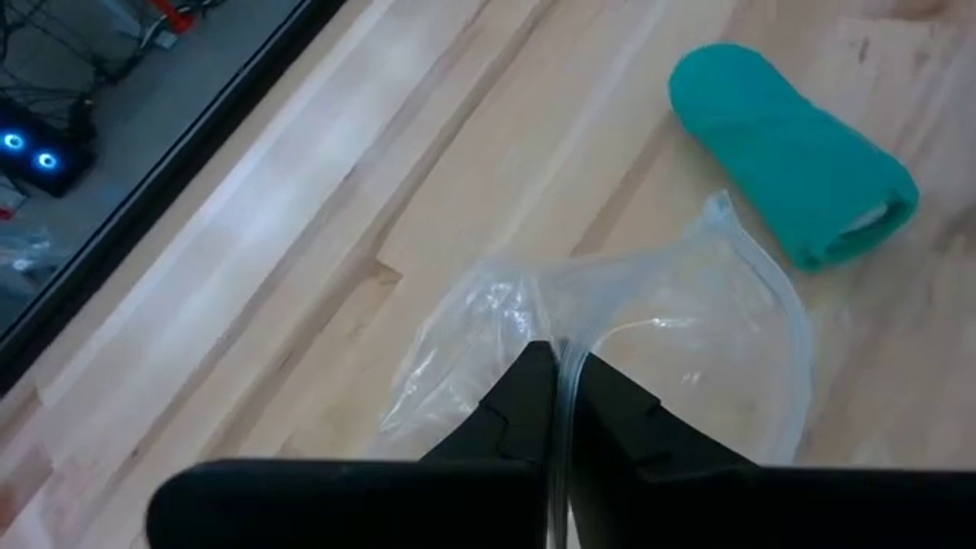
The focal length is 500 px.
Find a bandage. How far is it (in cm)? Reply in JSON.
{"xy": [793, 153], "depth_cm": 19.4}
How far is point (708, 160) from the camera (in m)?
0.240
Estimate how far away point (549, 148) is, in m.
0.277
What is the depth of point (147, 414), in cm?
28.7
